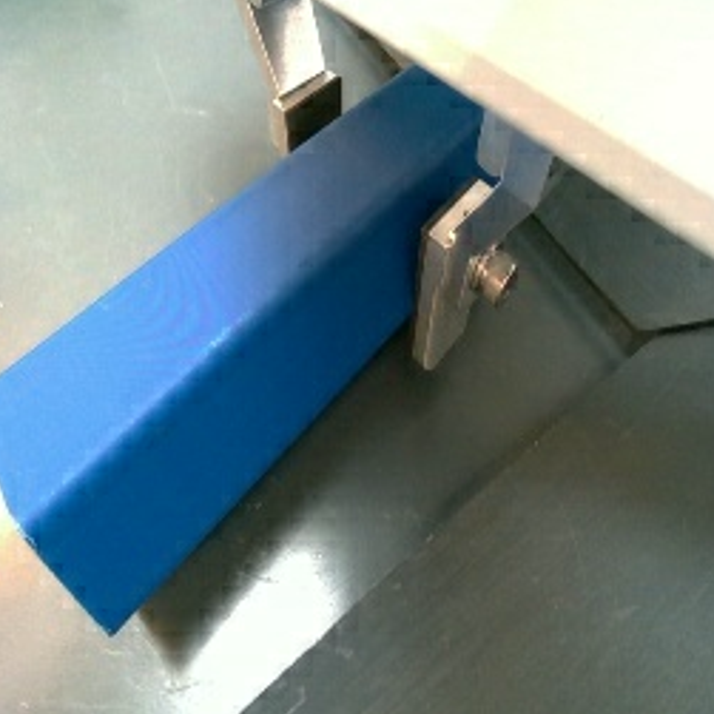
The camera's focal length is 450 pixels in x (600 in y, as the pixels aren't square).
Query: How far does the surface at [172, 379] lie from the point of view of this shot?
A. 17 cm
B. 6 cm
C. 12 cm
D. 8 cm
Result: D
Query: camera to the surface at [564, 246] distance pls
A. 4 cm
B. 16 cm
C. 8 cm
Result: B
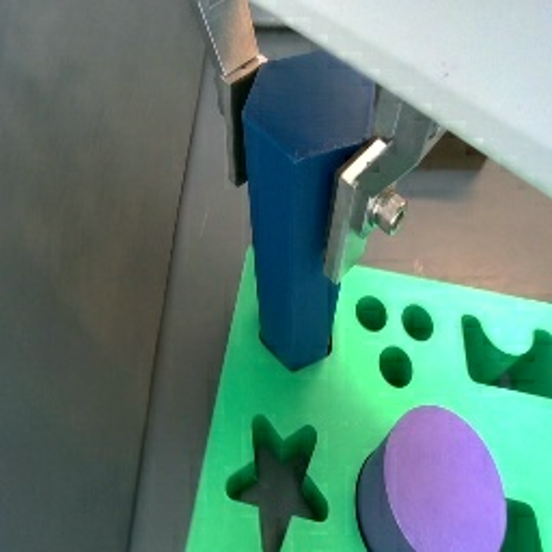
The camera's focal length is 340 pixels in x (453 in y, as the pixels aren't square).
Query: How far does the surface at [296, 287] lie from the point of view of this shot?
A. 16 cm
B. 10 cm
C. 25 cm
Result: A
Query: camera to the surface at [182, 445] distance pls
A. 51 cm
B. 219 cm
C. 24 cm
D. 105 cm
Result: C
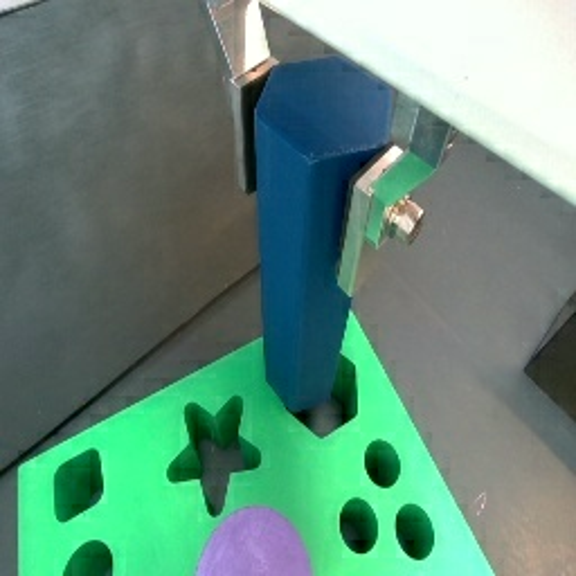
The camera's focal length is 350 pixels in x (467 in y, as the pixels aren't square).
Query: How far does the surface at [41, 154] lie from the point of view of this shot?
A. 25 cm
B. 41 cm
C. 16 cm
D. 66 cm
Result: A
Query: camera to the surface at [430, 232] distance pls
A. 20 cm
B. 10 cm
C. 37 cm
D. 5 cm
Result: C
